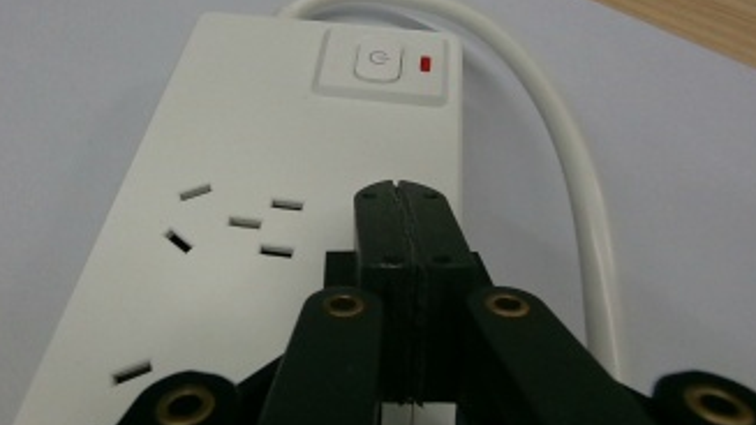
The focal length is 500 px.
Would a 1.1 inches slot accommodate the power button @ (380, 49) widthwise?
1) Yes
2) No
1)
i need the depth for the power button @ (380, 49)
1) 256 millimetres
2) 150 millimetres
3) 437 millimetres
2)
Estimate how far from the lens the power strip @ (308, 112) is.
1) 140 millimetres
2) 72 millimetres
1)
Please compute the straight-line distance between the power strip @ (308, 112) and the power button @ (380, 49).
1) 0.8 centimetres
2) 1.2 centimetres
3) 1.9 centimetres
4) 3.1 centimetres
4)
